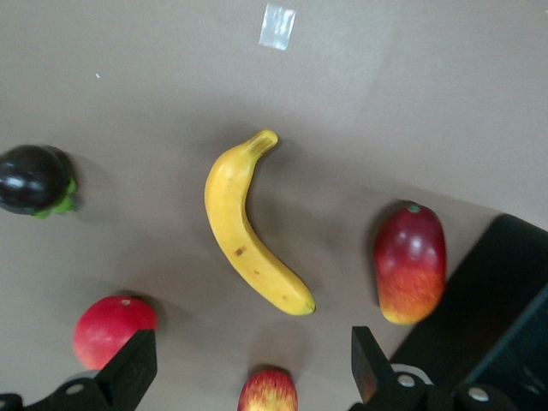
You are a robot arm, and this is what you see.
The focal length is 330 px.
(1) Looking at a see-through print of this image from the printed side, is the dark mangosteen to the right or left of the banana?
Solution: left
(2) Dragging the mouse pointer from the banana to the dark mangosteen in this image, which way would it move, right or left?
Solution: left
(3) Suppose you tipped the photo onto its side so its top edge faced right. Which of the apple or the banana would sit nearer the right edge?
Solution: the banana
